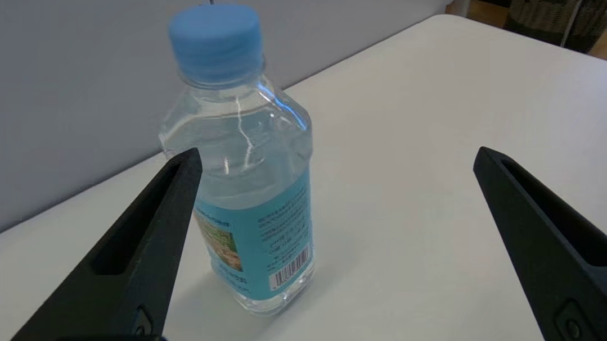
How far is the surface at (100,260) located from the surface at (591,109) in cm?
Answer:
47.8
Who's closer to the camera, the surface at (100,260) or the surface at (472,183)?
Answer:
surface at (100,260)
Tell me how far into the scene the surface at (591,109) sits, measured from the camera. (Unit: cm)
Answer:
38.3
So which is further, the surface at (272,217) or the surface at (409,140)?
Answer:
surface at (409,140)
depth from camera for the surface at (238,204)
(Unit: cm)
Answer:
15.4
